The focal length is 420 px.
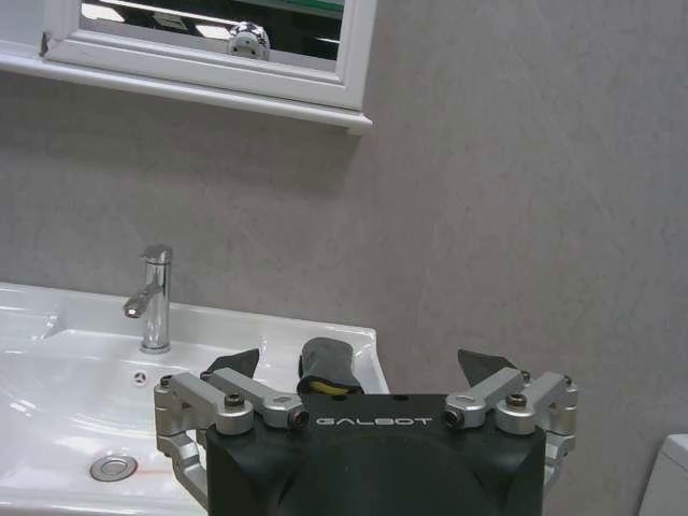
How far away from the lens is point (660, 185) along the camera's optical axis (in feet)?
2.641

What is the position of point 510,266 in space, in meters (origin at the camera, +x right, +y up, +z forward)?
(0.340, -0.011, 0.825)

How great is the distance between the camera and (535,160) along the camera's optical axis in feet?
2.582

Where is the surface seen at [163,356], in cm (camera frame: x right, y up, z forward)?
(-30.7, -16.9, 73.2)

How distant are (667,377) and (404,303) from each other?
1.954 ft

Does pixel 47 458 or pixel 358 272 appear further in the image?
pixel 358 272

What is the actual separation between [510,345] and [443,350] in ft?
0.457

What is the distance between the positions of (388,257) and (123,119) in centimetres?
54.2

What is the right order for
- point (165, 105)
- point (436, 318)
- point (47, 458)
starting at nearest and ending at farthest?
1. point (47, 458)
2. point (165, 105)
3. point (436, 318)

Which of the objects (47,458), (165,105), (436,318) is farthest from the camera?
(436,318)

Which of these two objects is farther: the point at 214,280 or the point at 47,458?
the point at 214,280

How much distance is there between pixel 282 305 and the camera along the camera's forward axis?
81.8 centimetres

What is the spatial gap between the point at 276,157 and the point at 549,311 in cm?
62.2

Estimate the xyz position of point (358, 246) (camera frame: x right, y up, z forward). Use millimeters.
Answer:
(38, 27, 804)

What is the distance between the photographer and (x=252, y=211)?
2.554ft

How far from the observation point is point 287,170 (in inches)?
30.22

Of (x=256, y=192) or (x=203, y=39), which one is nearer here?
(x=203, y=39)

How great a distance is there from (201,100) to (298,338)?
1.461 feet

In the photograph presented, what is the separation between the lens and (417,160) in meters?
0.777

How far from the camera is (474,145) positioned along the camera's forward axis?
77.7 centimetres

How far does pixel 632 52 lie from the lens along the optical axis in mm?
756

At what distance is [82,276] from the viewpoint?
2.568 feet

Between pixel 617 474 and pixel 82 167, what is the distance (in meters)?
1.275
